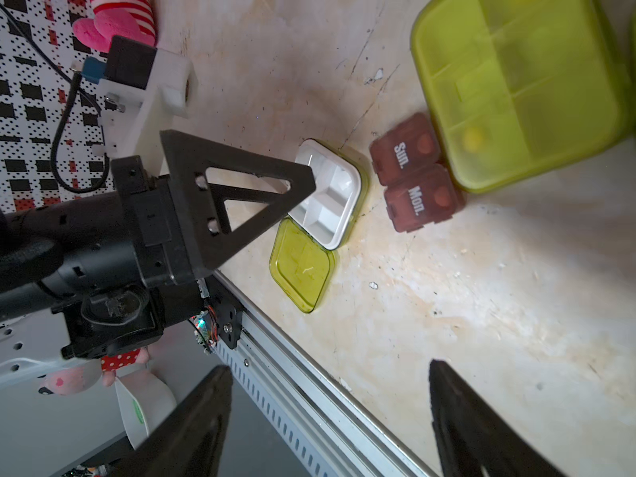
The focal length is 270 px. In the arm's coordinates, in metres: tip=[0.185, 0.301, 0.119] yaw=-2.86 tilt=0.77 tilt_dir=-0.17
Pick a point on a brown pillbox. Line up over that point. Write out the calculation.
Brown pillbox: at (413, 177)
Where the gripper would land: (439, 295)
Error right in the image ≈ -0.010 m
Error up in the image ≈ 0.071 m
Image right, in the arm's axes = (cos(yaw), sin(yaw)) = (cos(-2.86), sin(-2.86)) = (-0.961, -0.278)
Image up, in the arm's axes = (-sin(yaw), cos(yaw)) = (0.278, -0.961)
Move = error right · image right + error up · image up = -0.010 · (-0.961, -0.278) + 0.071 · (0.278, -0.961) = (0.029, -0.065) m
Goal = tip + move = (0.185, 0.301) + (0.029, -0.065) = (0.214, 0.236) m
Length of the move = √(0.029² + (-0.065)²) = 0.071 m
Lined up before the move (within 0.02 m)? 0.071 ≥ 0.02, so no
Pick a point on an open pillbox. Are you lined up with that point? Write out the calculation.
Open pillbox: at (326, 194)
Where the gripper would land: (439, 295)
Error right in the image ≈ -0.091 m
Error up in the image ≈ 0.061 m
Image right, in the arm's axes = (cos(yaw), sin(yaw)) = (cos(-2.86), sin(-2.86)) = (-0.961, -0.278)
Image up, in the arm's axes = (-sin(yaw), cos(yaw)) = (0.278, -0.961)
Move = error right · image right + error up · image up = -0.091 · (-0.961, -0.278) + 0.061 · (0.278, -0.961) = (0.104, -0.033) m
Goal = tip + move = (0.185, 0.301) + (0.104, -0.033) = (0.289, 0.268) m
Length of the move = √(0.104² + (-0.033)²) = 0.109 m
Lined up (within 0.02 m)? 0.109 ≥ 0.02, so no
